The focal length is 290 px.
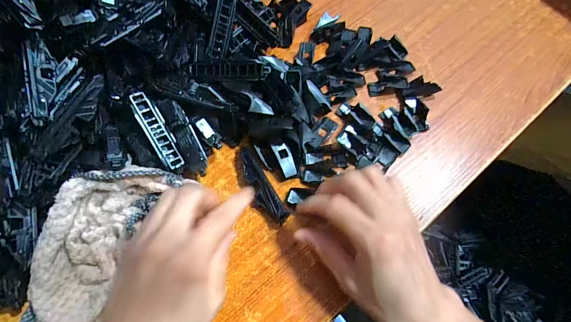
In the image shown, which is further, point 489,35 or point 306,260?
point 489,35

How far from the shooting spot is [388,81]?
0.329 meters

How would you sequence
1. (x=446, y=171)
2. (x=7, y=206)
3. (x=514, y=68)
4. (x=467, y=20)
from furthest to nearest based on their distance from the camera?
(x=467, y=20)
(x=514, y=68)
(x=446, y=171)
(x=7, y=206)

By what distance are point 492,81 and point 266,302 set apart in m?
0.337

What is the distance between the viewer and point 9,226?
0.242 meters

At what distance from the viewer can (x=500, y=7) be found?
0.383 meters

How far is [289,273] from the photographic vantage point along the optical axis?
9.81 inches

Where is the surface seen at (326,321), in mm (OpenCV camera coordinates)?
(33, 128, 233)

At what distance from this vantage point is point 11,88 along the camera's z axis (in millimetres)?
238

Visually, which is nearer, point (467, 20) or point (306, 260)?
point (306, 260)

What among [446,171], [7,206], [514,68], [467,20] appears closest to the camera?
[7,206]

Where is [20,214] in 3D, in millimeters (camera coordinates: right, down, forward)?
(-217, 44, 240)

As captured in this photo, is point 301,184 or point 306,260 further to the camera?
point 301,184

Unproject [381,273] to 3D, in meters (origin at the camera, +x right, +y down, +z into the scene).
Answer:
(0.060, 0.071, 0.183)

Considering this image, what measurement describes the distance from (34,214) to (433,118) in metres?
0.387

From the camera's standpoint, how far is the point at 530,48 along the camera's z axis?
35.1 centimetres

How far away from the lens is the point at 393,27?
0.374 m

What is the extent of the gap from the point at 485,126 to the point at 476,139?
21 millimetres

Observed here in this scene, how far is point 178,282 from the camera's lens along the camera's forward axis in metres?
0.165

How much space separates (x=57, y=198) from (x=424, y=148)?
333mm

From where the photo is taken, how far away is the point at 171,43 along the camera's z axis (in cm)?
29.7

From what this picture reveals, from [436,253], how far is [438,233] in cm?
4.9
